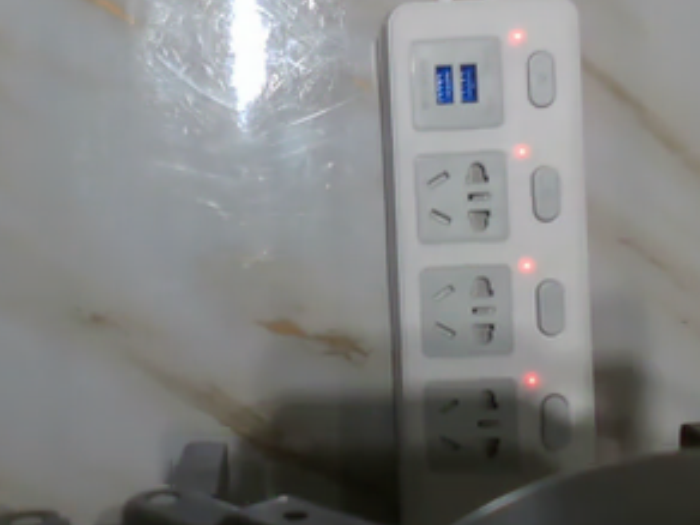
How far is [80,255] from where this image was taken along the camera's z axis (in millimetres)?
420

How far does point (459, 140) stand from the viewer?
40.0 centimetres

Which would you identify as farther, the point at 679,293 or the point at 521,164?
the point at 679,293

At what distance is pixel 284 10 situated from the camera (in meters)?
0.421

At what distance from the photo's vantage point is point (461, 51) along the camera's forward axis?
15.66 inches

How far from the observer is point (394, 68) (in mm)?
398

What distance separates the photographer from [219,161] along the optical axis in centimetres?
42.3

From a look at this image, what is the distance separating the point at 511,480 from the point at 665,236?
115mm

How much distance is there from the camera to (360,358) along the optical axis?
43.1 centimetres

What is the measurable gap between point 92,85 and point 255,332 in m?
0.117

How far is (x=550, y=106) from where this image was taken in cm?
40.1

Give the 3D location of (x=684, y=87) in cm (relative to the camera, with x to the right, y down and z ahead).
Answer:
(13.0, -6.9, 43.4)

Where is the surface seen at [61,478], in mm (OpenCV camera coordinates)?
(-114, 85, 425)

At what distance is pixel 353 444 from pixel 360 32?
163 millimetres

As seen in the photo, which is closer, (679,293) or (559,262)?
(559,262)

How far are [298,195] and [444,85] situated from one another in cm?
7.2

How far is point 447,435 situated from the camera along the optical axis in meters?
0.406

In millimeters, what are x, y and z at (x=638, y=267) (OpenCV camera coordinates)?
(113, 2, 438)

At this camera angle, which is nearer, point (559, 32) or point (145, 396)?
point (559, 32)

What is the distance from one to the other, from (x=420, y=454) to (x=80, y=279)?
0.147 metres

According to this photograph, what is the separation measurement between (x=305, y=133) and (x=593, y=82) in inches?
4.50
